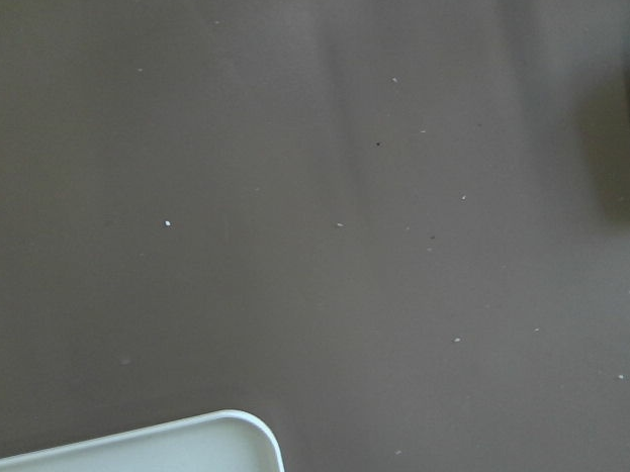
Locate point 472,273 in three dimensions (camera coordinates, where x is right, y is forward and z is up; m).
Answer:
(0.108, 0.319, -0.026)

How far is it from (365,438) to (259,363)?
8.9 cm

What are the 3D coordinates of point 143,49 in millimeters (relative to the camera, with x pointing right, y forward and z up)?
(-114, 309, 124)

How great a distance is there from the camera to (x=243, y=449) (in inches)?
12.28

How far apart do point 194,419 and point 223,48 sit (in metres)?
0.248

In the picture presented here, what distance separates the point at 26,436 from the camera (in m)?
0.308

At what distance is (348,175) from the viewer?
1.034ft

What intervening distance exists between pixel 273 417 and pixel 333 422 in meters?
0.041

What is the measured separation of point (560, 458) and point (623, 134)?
0.750 ft

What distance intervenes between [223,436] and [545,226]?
0.260 meters

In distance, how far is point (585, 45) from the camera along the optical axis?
31.9 centimetres

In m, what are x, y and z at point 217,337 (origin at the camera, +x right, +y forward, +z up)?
(-0.065, 0.313, -0.068)

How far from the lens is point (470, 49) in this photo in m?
0.316

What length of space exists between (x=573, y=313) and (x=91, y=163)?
343 millimetres

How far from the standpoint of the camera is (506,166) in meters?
0.319

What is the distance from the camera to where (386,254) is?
1.040 feet

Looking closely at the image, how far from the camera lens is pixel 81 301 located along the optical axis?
1.013 ft

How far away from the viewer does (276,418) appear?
1.035ft
